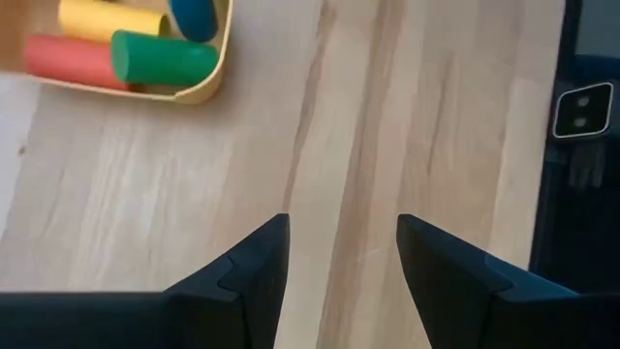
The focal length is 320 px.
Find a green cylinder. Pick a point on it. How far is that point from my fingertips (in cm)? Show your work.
Where the fingertips would meet: pixel (341, 232), depth ~ 11.0 cm
Green cylinder: pixel (167, 61), depth ~ 19.7 cm
Forward = object depth - fingertip depth = 19.7 - 11.0 = 8.7 cm
Right of the fingertips ~ -10.2 cm
Down from the fingertips ~ -9.2 cm
Straight-line distance = sqrt(forward**2 + right**2 + down**2) = sqrt(8.7**2 + (-10.2)**2 + (-9.2)**2) = 16.3 cm
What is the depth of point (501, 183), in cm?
28.2
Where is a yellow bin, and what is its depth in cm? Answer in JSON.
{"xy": [29, 17], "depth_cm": 20.9}
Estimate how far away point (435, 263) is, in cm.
7.7
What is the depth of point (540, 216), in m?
0.29
